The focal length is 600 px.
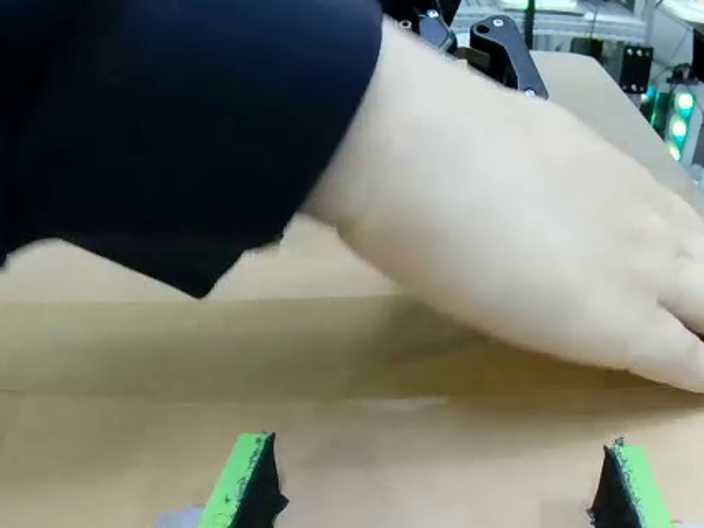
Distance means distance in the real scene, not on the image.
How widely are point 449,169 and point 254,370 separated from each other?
90 millimetres

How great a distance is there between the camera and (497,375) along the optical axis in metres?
0.174

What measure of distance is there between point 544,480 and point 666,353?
1.96 inches

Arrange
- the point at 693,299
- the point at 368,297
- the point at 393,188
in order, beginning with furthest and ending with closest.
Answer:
the point at 368,297 > the point at 693,299 > the point at 393,188

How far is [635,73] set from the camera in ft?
4.917

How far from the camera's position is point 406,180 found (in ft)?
0.430

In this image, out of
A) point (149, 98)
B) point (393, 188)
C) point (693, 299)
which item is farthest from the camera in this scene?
point (693, 299)

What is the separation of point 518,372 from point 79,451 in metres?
0.134

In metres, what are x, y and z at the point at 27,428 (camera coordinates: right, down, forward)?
(-0.103, 0.049, 0.165)

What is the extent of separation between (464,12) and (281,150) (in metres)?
1.499

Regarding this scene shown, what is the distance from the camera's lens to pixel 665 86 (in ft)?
5.921

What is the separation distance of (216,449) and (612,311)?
0.113 metres

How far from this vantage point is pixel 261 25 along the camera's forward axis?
113mm

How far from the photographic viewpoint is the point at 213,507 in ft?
0.358

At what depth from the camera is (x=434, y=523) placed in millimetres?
134

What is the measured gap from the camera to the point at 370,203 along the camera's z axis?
0.435 feet

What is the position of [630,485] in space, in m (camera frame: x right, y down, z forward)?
(0.058, 0.046, 0.109)

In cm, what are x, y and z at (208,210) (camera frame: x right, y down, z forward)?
(-3.1, -1.2, 12.5)

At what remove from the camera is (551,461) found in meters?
0.146

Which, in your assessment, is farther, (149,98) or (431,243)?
(431,243)

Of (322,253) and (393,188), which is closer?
(393,188)

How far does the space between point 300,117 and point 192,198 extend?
0.028 metres

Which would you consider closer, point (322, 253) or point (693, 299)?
point (693, 299)
